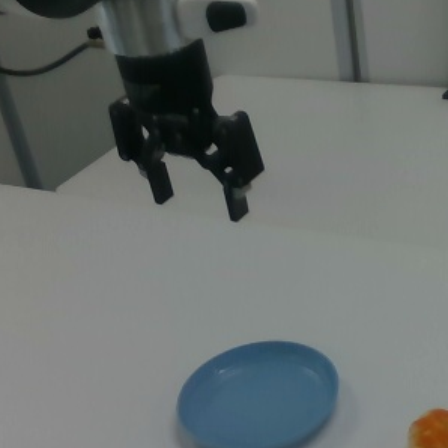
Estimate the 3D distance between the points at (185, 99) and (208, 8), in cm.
7.9
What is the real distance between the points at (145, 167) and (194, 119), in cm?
9.7
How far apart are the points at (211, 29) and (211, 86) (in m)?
0.061
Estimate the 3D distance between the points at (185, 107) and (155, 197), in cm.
13.3
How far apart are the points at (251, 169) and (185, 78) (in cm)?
9.7
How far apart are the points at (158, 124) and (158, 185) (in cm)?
7.9
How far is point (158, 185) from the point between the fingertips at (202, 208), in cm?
4.8
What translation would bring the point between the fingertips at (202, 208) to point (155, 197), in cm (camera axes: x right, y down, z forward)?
-4.6, -1.1, 1.0
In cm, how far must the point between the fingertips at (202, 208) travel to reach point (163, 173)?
5.2
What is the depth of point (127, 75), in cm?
76.0
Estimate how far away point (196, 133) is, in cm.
79.3
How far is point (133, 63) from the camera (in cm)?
75.5
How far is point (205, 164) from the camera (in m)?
0.801
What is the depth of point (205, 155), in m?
0.798
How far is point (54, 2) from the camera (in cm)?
63.5
